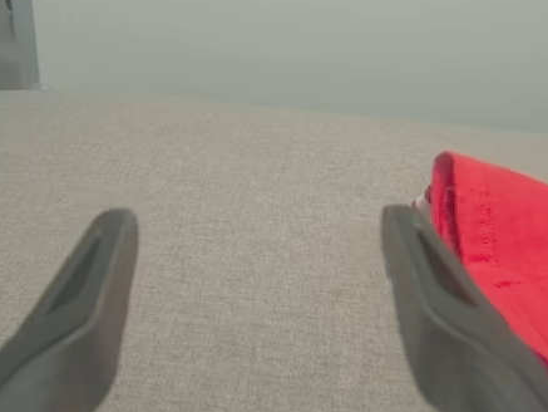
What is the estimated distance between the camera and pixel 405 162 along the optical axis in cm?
42.1

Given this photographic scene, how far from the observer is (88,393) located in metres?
0.076

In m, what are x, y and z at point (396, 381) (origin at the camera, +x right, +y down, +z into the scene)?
(0.051, 0.072, 0.256)

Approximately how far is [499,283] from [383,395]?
0.066 m

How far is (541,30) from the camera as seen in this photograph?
739mm

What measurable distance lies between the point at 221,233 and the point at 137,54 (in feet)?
1.730

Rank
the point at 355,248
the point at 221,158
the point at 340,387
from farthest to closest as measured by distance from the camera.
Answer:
the point at 221,158 > the point at 355,248 > the point at 340,387

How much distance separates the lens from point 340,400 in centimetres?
24.7

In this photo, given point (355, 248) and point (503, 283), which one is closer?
point (503, 283)

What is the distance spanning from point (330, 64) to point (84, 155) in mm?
452

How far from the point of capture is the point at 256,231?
0.336 metres

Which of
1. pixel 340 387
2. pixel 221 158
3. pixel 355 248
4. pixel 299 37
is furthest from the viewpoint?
pixel 299 37

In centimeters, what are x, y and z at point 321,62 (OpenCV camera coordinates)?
(6.2, -18.4, 78.1)

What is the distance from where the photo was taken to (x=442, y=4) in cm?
73.2

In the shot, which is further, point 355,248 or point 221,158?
point 221,158

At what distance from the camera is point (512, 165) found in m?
0.433

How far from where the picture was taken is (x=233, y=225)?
33.9 cm

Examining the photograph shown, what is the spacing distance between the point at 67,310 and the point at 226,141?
14.60 inches

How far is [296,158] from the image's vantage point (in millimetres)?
419

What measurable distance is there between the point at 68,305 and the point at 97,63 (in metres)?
0.783

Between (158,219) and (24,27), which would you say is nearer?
(158,219)

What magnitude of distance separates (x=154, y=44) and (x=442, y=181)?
1.881 ft

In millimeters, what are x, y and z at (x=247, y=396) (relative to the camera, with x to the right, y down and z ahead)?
(-10, 75, 245)
